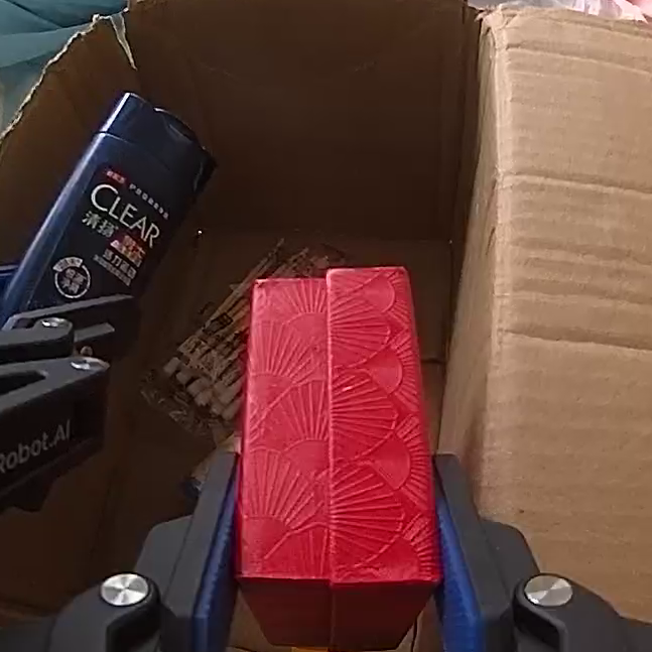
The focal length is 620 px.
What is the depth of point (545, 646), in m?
0.07
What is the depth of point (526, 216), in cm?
15.7
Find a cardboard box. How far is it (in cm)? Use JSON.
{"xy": [540, 161], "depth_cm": 16.6}
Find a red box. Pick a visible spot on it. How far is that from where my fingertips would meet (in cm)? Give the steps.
Where the fingertips would meet: at (337, 488), depth ≈ 12.9 cm
Red box: at (339, 561), depth ≈ 9.4 cm
Forward = object depth - fingertip depth = 9.4 - 12.9 = -3.5 cm
Right of the fingertips ≈ 0.0 cm
Down from the fingertips ≈ 0.2 cm
Straight-line distance = √(forward² + right² + down²) = √((-3.5)² + 0.0² + 0.2²) = 3.5 cm
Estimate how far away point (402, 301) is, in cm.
12.7
